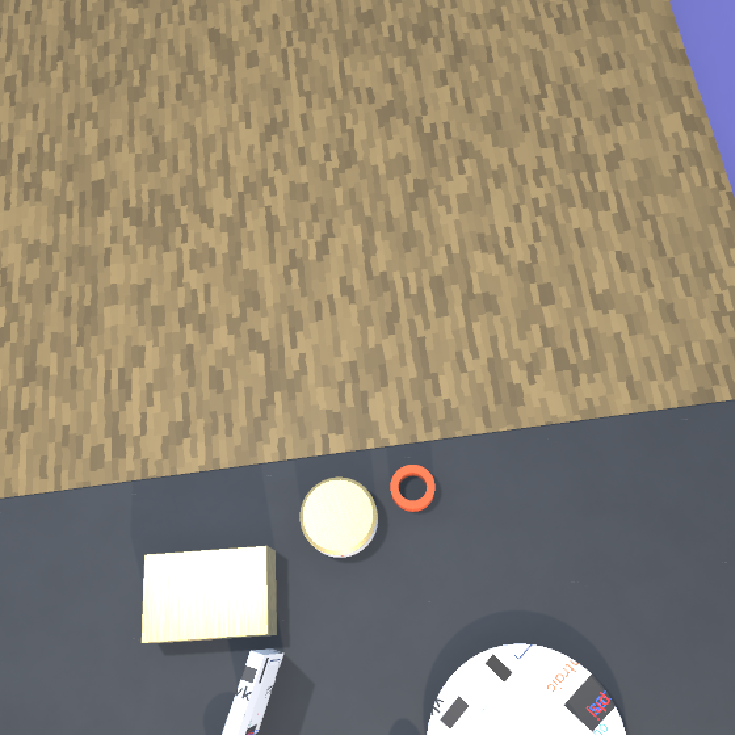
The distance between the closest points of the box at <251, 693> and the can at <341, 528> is 11.2 cm.
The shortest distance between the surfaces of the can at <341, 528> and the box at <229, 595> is 3.9 cm.
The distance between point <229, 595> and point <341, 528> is 13.7 cm.
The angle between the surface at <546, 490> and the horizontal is 0 deg.
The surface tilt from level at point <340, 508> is 0 deg.
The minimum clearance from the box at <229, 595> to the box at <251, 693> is 1.4 cm.
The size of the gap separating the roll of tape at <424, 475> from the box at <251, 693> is 20.1 cm.
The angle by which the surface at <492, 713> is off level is 0 deg.
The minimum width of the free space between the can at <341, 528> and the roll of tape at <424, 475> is 2.1 cm.
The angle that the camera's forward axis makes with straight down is 20 deg.
